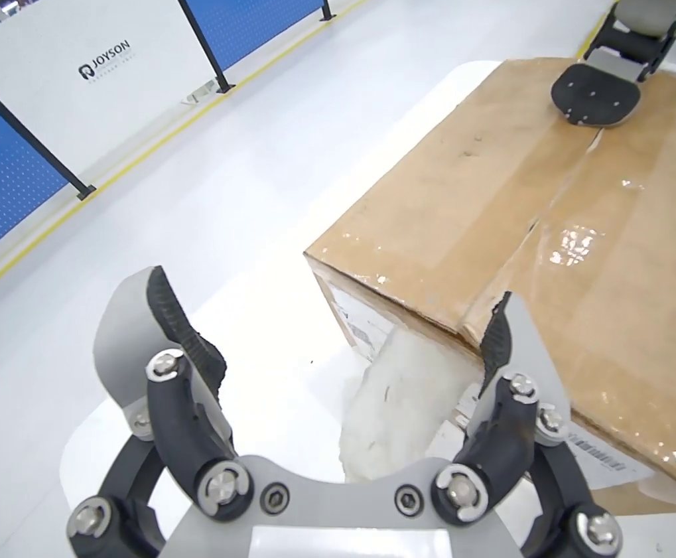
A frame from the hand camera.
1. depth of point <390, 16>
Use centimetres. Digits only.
274
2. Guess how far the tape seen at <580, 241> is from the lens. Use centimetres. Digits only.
18
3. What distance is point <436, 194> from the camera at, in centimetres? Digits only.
23
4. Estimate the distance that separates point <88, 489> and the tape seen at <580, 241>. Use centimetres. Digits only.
51
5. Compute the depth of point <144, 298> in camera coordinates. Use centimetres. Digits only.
8
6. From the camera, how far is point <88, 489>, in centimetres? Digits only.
33
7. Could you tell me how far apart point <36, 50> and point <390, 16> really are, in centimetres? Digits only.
268
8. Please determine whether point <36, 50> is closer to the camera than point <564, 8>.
yes
